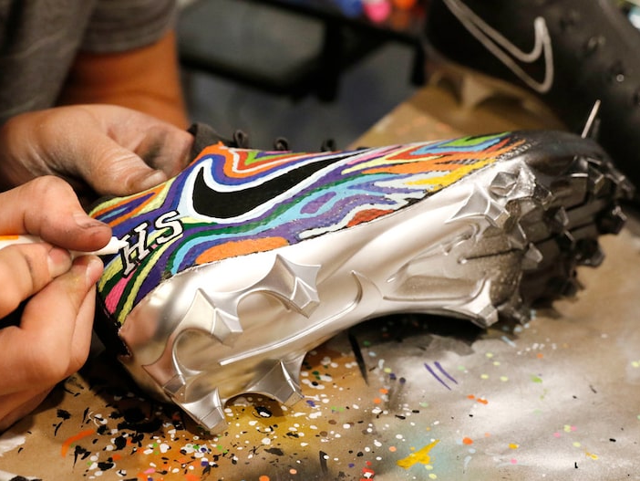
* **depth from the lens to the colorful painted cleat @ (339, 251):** 55 centimeters
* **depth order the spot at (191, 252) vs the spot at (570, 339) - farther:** The spot at (570, 339)
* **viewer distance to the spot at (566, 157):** 61 centimeters
